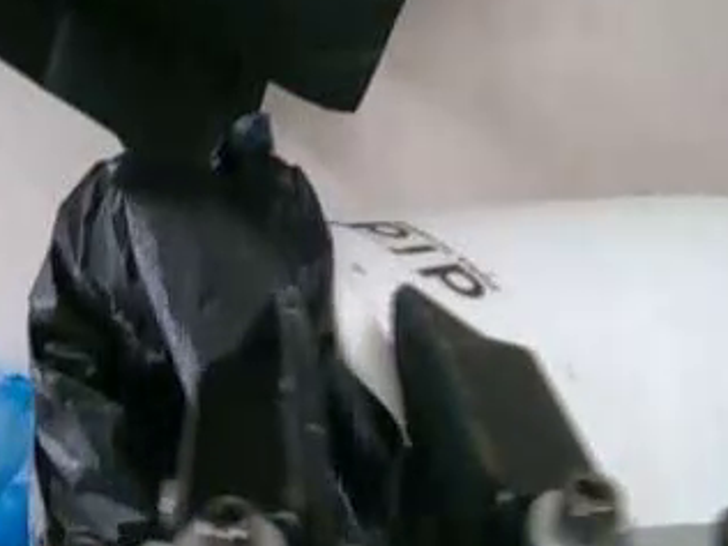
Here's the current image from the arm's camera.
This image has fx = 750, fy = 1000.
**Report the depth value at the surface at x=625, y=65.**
17.6 inches

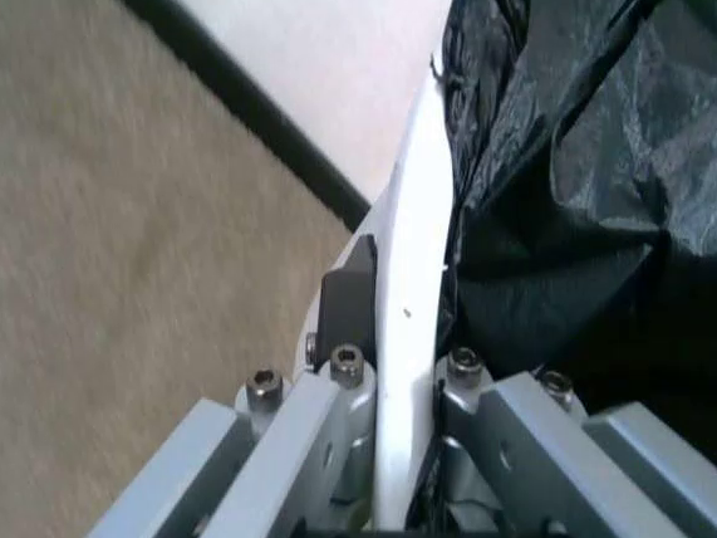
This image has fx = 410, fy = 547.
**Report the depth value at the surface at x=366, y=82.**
17.2 inches

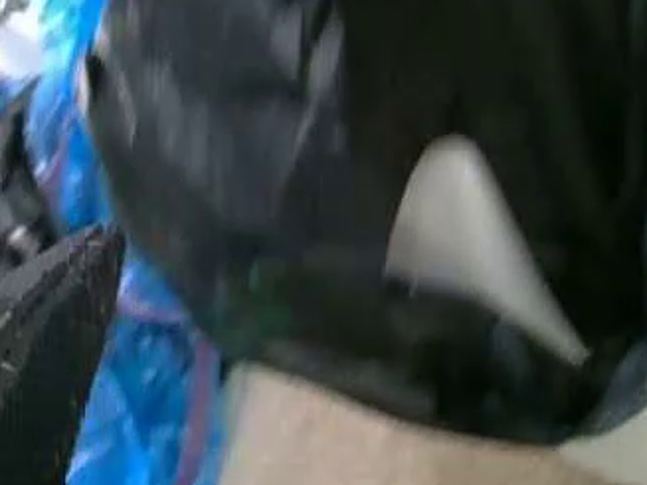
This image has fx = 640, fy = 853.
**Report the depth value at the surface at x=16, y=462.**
3.2 inches

